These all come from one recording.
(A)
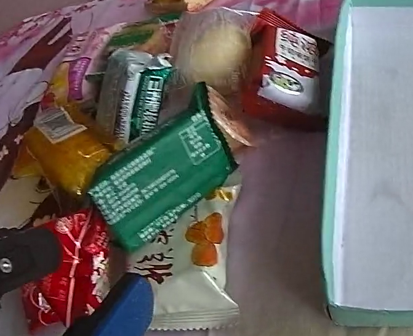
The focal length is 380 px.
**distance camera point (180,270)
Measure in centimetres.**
17cm

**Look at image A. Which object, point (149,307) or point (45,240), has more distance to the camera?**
Point (45,240)

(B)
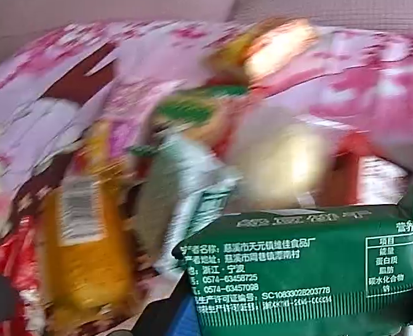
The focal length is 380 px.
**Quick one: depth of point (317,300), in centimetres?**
9cm

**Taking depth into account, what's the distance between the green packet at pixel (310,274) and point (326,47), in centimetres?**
30cm

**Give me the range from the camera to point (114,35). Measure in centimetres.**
45cm

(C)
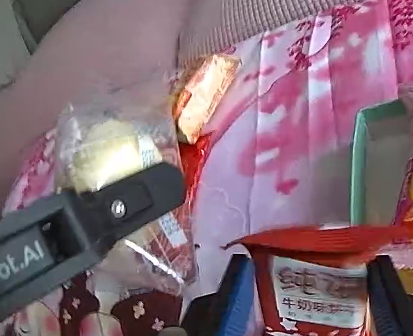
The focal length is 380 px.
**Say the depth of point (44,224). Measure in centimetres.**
8cm

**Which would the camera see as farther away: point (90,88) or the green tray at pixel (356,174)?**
Point (90,88)

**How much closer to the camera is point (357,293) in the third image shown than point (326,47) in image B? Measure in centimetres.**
23cm

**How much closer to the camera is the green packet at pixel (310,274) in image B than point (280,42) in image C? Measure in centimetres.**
25cm

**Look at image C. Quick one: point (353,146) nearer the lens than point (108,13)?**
Yes

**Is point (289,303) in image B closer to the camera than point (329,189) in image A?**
Yes

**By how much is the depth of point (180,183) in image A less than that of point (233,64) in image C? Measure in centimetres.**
16cm

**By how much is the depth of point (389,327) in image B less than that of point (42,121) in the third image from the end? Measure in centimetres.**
15cm

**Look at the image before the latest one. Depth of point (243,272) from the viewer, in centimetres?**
10cm

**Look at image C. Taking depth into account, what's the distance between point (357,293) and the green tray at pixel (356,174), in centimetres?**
11cm

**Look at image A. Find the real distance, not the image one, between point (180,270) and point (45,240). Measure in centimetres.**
6cm

